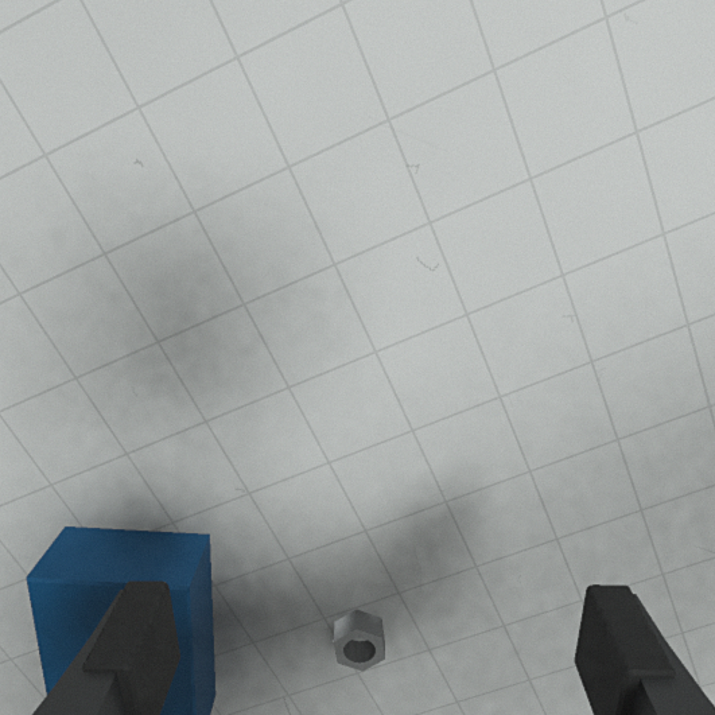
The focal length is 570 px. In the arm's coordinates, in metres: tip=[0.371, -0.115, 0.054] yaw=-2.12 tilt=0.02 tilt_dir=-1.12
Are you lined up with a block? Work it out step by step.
Block: at (94, 581)
Where the gripper would land: (373, 435)
Gap right in the image ≈ -0.078 m
Gap up in the image ≈ -0.032 m
Image right, in the arm's axes = (cos(yaw), sin(yaw)) = (cos(-2.12), sin(-2.12)) = (-0.522, -0.853)
Image up, in the arm's axes = (-sin(yaw), cos(yaw)) = (0.853, -0.522)
Move = gap right × image right + gap up × image up = -0.078 × (-0.522, -0.853) + (-0.032) × (0.853, -0.522) = (0.013, 0.083) m
Target = tip + move = (0.371, -0.115) + (0.013, 0.083) = (0.384, -0.032) m
Length of the move = √(0.013² + 0.083²) = 0.084 m
Lined up (within 0.02 m)? 0.084 ≥ 0.02, so no
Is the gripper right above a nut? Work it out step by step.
Nut: at (360, 649)
Where the gripper would land: (373, 435)
Gap right in the image ≈ -0.004 m
Gap up in the image ≈ -0.080 m
Image right, in the arm's axes = (cos(yaw), sin(yaw)) = (cos(-2.12), sin(-2.12)) = (-0.522, -0.853)
Image up, in the arm's axes = (-sin(yaw), cos(yaw)) = (0.853, -0.522)
Move = gap right × image right + gap up × image up = -0.004 × (-0.522, -0.853) + (-0.080) × (0.853, -0.522) = (-0.066, 0.045) m
Target = tip + move = (0.371, -0.115) + (-0.066, 0.045) = (0.305, -0.070) m
Length of the move = √((-0.066)² + 0.045²) = 0.080 m
Lined up (within 0.02 m)? 0.080 ≥ 0.02, so no
